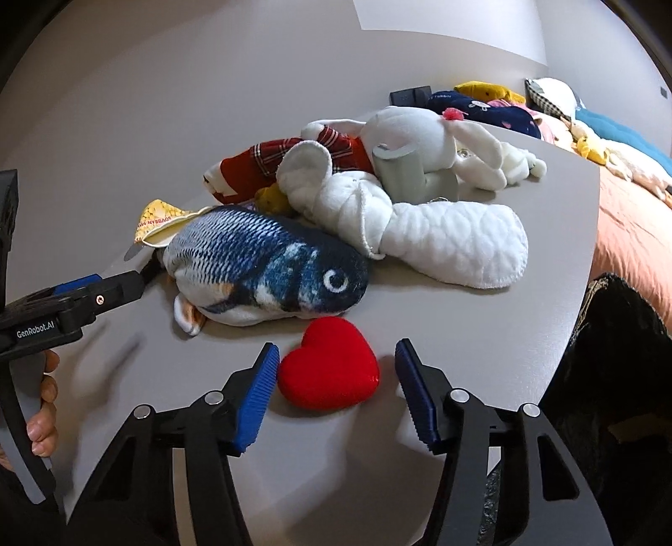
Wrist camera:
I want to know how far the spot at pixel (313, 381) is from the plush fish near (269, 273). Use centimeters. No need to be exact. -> Roughly 6 centimetres
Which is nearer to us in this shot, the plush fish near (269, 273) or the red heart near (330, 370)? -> The red heart
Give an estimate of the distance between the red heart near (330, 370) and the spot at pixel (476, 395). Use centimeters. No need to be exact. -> Roughly 7 centimetres
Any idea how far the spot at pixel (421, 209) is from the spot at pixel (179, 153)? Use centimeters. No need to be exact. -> Roughly 41 centimetres
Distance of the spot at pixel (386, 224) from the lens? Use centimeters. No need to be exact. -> Roughly 14 centimetres
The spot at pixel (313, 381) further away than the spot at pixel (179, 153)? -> No
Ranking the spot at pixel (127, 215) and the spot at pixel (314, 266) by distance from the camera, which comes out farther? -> The spot at pixel (127, 215)
